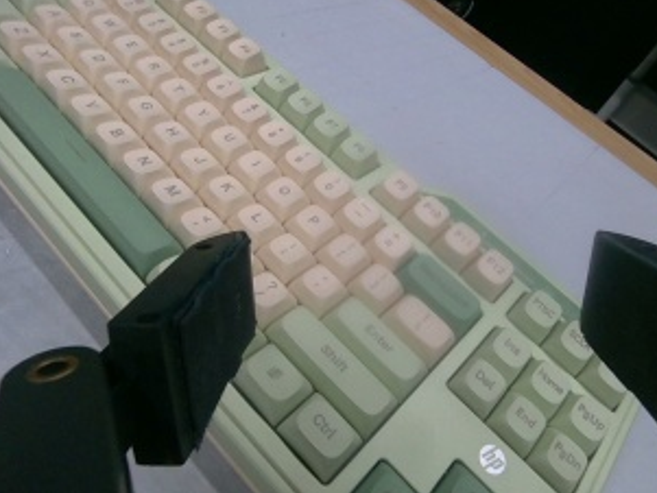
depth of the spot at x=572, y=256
28.2 cm
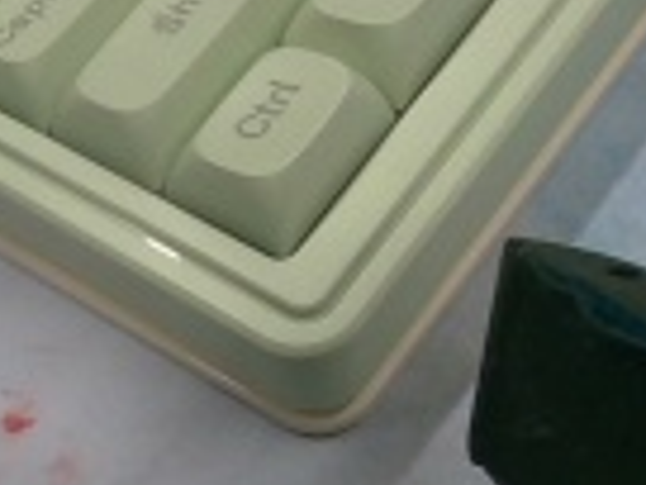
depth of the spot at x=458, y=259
13.5 cm
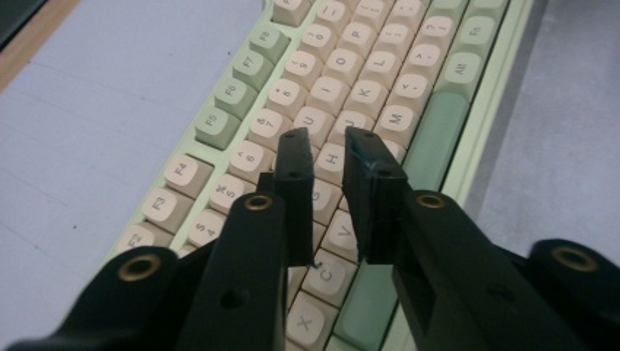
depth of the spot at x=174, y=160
15.2 cm
